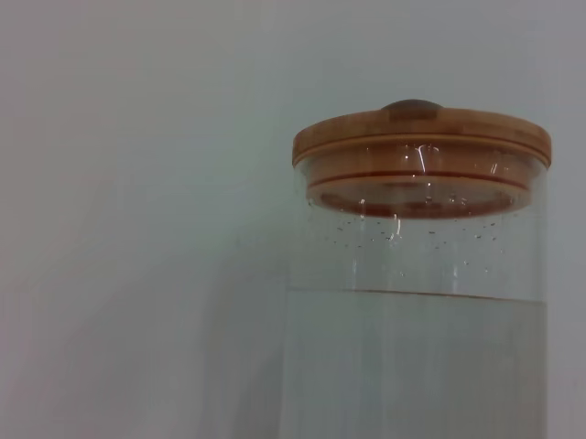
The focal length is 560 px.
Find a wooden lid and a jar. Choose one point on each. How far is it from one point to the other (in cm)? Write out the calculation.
Wooden lid: at (412, 159), depth ≈ 27.7 cm
Jar: at (416, 329), depth ≈ 29.2 cm
Difference across the image ≈ 8.7 cm
Depth difference = 29.2 − 27.7 = 1.5 cm
Straight-line distance = √(difference across the image² + depth difference²) = √(8.7² + 1.5²) = 8.8 cm
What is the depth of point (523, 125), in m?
0.28
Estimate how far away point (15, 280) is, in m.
0.41
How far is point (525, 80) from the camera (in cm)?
50.7
